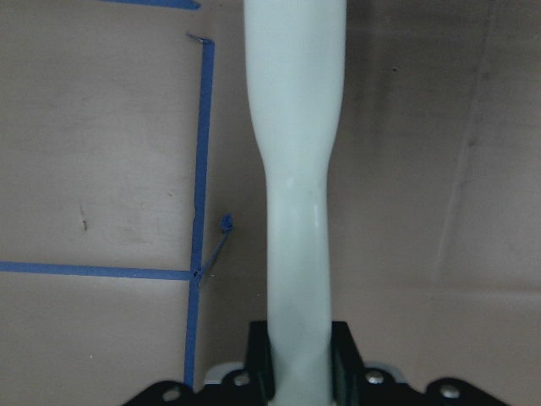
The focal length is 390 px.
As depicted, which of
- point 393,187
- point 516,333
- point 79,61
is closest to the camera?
point 79,61

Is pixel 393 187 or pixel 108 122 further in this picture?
pixel 393 187

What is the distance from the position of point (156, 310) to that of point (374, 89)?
29.1 centimetres

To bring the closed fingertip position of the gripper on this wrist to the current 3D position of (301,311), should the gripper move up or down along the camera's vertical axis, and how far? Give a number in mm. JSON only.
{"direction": "up", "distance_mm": 19}

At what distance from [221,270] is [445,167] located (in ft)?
0.761

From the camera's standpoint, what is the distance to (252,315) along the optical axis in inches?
15.45

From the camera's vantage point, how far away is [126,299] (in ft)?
1.244

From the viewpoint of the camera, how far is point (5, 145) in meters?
0.336

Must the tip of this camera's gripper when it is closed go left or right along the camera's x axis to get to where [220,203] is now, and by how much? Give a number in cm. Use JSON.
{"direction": "left", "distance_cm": 6.1}

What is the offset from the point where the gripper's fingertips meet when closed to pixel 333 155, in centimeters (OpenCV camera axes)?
(4.3, -10.2, 19.6)

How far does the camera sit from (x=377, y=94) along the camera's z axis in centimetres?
34.5

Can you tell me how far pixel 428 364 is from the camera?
420 mm

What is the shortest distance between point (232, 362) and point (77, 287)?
0.170m

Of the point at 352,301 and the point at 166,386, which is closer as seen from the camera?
the point at 166,386

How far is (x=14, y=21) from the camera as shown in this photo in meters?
0.312

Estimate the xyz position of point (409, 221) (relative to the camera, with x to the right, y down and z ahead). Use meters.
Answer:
(0.132, 0.016, 0.377)

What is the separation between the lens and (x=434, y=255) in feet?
1.272

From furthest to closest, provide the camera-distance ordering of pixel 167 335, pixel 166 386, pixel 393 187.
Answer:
pixel 167 335, pixel 393 187, pixel 166 386

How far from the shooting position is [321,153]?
0.489 ft

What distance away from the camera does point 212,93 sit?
33.7 cm

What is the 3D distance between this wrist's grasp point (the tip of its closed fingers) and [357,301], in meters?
0.250

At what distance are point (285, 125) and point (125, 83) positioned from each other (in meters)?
0.236

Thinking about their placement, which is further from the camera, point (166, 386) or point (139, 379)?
point (139, 379)

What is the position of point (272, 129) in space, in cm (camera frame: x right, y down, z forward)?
(0.0, -2.8, 14.7)

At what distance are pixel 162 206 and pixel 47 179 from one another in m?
0.102

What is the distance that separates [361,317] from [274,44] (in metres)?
0.322

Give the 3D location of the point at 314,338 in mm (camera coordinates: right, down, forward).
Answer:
(15, 49, 142)
